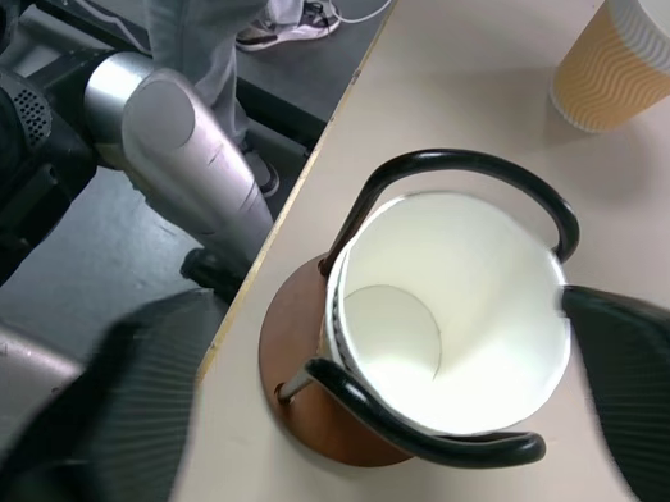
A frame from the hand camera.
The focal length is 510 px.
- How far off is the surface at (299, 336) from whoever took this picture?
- Somewhere near 245mm.
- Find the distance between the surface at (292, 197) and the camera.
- Looks like 276mm.
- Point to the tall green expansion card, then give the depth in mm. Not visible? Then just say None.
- None
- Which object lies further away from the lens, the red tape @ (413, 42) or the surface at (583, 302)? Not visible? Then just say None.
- None
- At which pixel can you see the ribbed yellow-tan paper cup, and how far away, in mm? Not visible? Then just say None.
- (646, 33), 249mm
